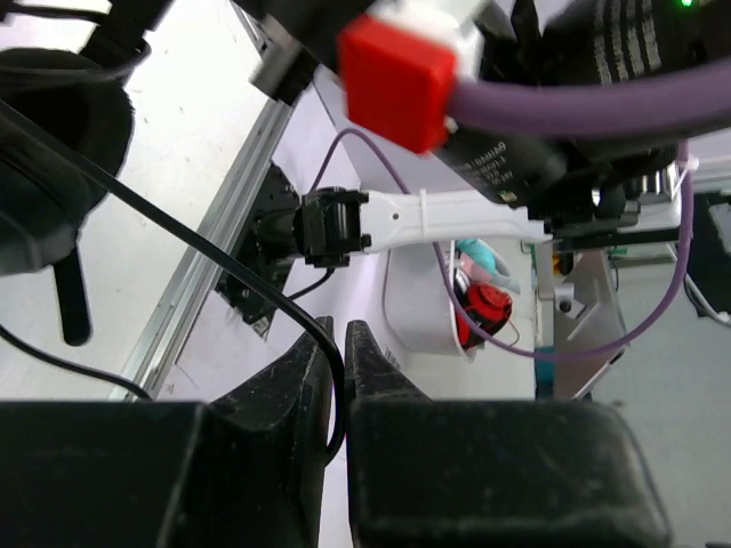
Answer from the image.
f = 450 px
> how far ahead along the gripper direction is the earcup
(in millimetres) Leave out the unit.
119
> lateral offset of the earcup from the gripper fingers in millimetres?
left: 128
